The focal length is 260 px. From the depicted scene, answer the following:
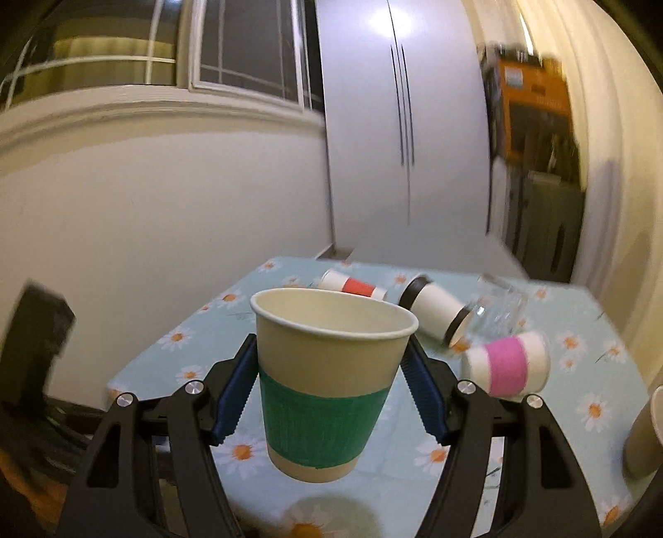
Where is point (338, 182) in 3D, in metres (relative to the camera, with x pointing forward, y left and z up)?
(1.581, -0.066, 0.604)

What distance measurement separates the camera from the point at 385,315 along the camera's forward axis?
0.13 m

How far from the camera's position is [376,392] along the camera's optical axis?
9.0 cm

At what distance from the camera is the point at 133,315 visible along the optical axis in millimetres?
541

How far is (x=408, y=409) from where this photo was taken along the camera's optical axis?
22.8cm

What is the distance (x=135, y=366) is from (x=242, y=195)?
0.78m

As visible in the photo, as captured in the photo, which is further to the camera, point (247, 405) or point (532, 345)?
point (247, 405)

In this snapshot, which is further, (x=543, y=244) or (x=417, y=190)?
(x=417, y=190)

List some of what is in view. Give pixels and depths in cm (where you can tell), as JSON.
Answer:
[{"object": "clear glass", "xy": [499, 308]}, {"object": "white fridge", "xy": [394, 145], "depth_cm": 134.5}, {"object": "teal band", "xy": [324, 402]}]

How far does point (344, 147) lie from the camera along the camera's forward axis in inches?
57.57

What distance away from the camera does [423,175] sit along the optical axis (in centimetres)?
135.9

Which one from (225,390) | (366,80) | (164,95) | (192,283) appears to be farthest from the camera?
(366,80)

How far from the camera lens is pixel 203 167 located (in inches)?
28.23

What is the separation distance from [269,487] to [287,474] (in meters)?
0.10

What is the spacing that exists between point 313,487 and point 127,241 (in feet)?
2.23

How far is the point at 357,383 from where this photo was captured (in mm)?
83

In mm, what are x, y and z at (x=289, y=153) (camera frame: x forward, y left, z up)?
(1184, 198, 619)

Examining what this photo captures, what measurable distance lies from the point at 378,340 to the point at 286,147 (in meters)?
1.27
